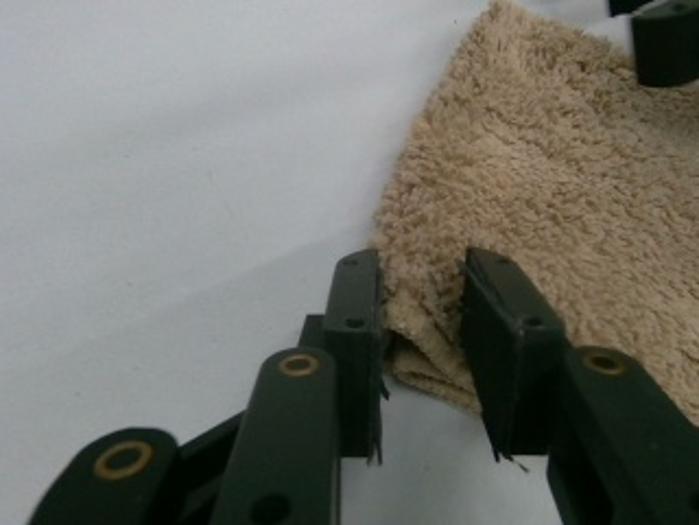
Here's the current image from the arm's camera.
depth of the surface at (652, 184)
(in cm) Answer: 13.6 cm
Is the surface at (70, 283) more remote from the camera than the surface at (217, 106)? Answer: no
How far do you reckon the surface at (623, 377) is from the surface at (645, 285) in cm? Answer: 6.7 cm
